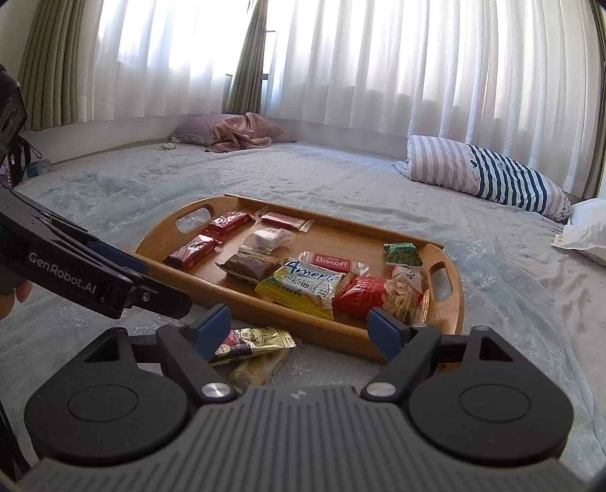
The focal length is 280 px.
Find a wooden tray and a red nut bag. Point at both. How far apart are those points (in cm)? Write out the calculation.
Wooden tray: pixel (451, 303), depth: about 25.4 cm
Red nut bag: pixel (364, 297), depth: about 24.1 cm
Gap in the image plane: about 9.8 cm
Depth gap = 25.4 - 24.1 = 1.3 cm
Total distance = sqrt(gap in the image plane^2 + depth gap^2) = sqrt(9.8^2 + 1.3^2) = 9.9 cm
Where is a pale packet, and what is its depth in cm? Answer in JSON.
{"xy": [258, 369], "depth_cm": 18.0}
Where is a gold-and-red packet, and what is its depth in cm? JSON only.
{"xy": [250, 341], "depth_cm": 19.9}
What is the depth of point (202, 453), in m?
0.036
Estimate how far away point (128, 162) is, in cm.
81.2
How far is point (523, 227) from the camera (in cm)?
71.5
